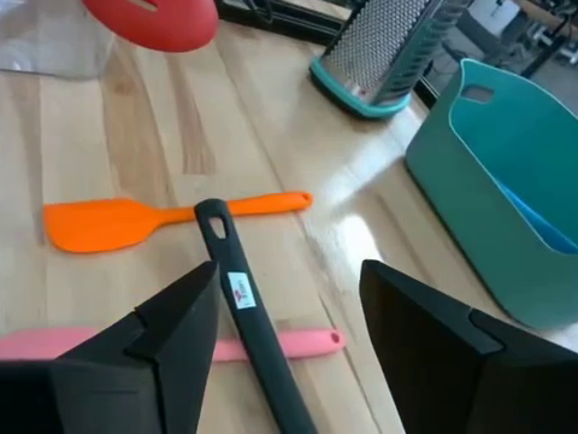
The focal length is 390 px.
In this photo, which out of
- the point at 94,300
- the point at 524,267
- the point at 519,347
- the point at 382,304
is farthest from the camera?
the point at 524,267

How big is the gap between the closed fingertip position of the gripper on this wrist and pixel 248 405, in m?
0.14

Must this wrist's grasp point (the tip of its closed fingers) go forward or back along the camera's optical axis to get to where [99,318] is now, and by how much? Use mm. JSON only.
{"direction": "forward", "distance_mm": 97}

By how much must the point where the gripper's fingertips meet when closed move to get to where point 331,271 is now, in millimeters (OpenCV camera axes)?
(30, 25, 200)

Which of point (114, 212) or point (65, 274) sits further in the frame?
point (114, 212)

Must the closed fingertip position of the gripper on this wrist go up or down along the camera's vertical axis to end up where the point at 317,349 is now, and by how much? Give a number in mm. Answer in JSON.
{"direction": "down", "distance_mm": 66}

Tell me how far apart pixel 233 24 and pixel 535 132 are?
408 mm

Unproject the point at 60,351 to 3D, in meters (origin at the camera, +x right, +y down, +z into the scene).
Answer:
(-0.113, 0.066, 0.185)

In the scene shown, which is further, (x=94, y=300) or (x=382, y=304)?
(x=94, y=300)

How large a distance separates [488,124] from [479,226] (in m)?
0.20

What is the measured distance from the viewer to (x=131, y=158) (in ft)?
0.95

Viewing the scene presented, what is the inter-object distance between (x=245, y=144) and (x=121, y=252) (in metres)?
0.17

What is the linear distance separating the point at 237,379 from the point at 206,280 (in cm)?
15.3

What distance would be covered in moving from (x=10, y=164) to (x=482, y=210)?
0.39 meters

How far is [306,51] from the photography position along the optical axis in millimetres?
561

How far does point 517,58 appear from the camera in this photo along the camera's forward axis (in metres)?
3.48

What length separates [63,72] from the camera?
309 millimetres

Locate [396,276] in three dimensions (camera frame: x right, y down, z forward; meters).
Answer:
(0.026, 0.014, 0.096)

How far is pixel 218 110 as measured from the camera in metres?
0.38

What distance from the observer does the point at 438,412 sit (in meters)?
0.07

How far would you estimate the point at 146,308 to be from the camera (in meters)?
0.07

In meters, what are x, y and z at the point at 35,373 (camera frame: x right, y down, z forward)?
(-0.023, 0.014, 0.033)

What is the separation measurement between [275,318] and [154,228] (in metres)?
0.10

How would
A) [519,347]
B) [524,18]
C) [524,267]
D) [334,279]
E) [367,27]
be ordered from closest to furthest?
[519,347] < [334,279] < [524,267] < [367,27] < [524,18]

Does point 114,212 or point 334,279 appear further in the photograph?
point 334,279

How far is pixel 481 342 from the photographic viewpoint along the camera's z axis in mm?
64

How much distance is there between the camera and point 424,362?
3.01 inches
